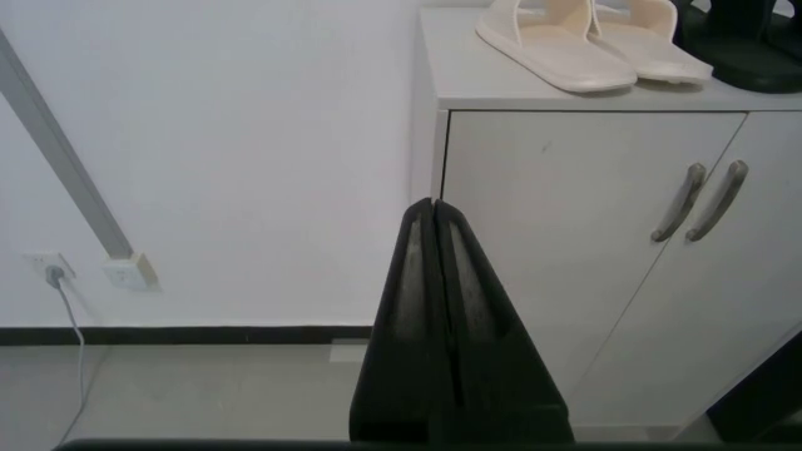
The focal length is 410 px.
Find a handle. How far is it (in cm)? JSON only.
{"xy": [739, 169], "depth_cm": 30.3}
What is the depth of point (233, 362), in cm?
78.9
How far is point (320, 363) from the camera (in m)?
0.796
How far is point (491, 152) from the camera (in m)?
0.291
